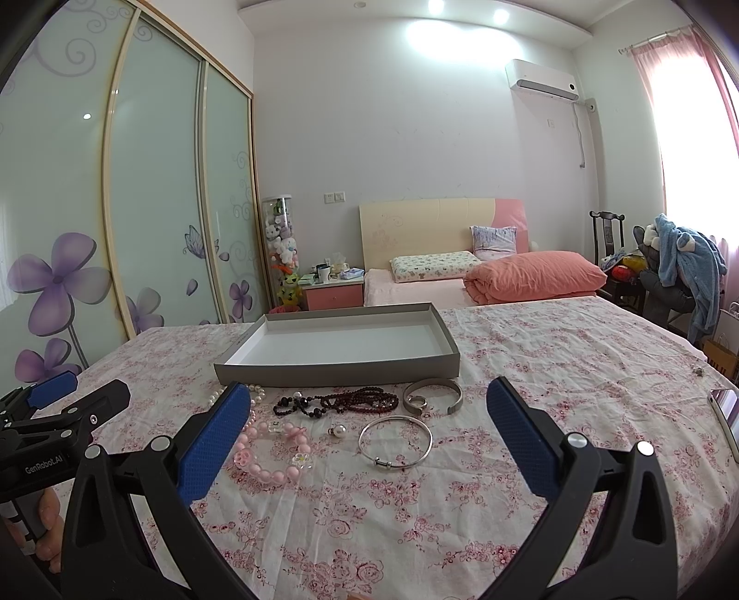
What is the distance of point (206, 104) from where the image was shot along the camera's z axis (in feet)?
4.385

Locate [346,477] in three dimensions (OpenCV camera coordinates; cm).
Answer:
(-1.9, 15.2, 20.9)

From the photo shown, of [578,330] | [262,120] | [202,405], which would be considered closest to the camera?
[202,405]

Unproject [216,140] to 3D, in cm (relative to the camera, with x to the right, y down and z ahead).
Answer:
(-107.2, -112.5, 156.6)

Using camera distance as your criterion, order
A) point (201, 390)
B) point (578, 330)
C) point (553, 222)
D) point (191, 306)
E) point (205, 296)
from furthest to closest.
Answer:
point (553, 222) → point (205, 296) → point (191, 306) → point (578, 330) → point (201, 390)

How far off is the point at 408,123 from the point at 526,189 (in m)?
1.263

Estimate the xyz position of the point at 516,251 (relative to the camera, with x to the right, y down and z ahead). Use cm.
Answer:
(128.3, -42.4, 223.3)

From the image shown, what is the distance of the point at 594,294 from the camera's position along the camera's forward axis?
1.151 metres

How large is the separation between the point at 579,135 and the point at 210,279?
12.092 ft

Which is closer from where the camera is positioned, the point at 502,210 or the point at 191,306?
the point at 191,306

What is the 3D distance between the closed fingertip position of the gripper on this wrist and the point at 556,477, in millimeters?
92

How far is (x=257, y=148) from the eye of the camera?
219.4 cm

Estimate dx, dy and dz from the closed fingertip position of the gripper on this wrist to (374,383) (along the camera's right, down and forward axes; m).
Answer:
(0.005, 0.068, 0.215)

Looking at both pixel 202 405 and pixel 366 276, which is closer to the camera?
pixel 202 405

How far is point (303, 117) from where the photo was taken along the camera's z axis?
6.960 ft

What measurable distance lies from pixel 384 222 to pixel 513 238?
3.745 feet

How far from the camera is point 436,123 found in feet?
6.983

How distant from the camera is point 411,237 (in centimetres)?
234.0

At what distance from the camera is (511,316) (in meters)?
0.506

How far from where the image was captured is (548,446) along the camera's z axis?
0.060 m

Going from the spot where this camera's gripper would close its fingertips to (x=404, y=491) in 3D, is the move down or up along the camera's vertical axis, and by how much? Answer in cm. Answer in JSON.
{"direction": "down", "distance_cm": 11.6}

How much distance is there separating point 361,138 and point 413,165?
515 millimetres

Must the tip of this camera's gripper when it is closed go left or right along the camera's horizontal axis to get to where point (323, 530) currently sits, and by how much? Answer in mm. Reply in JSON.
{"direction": "left", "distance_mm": 35}

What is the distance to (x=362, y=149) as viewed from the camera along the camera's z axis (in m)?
2.215

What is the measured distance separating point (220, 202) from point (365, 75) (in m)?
1.722

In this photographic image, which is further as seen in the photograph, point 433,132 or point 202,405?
point 433,132

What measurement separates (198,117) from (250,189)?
0.913m
